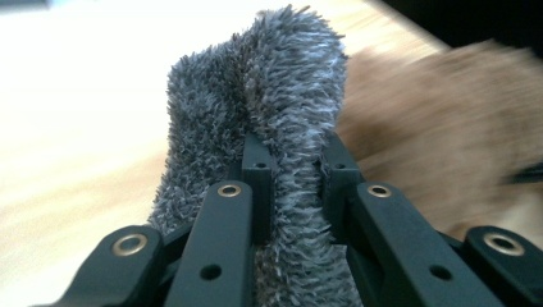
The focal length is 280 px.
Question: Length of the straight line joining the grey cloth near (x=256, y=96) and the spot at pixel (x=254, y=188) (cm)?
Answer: 3.5 cm

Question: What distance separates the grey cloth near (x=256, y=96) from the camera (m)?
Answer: 0.099 m

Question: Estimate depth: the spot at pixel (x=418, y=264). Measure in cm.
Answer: 5.1 cm

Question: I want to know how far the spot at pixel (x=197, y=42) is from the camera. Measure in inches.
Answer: 13.6 in

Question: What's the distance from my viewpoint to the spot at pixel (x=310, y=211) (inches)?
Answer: 3.4 in

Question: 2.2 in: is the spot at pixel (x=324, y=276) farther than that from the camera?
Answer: yes

